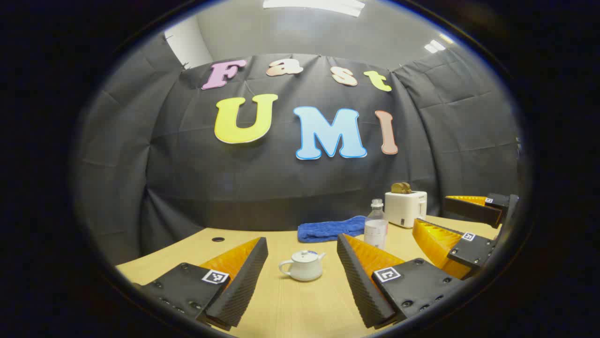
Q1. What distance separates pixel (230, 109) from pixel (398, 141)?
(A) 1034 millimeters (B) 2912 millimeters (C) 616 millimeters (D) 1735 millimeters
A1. (A)

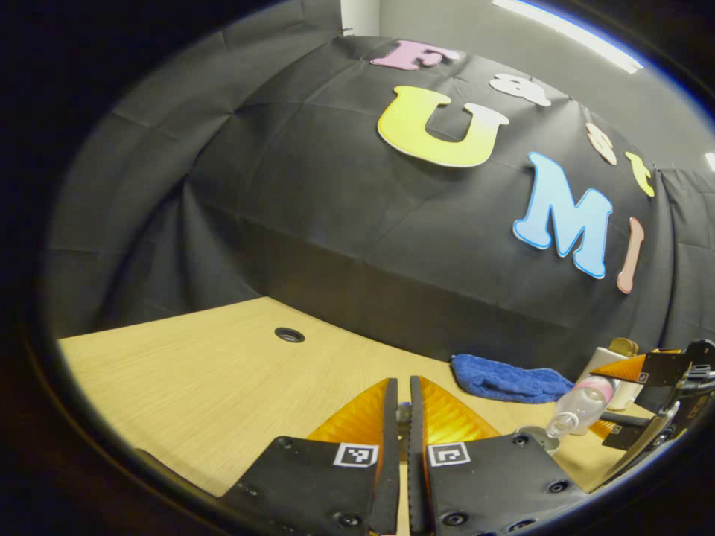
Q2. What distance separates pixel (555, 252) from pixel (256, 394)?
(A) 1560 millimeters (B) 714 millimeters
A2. (B)

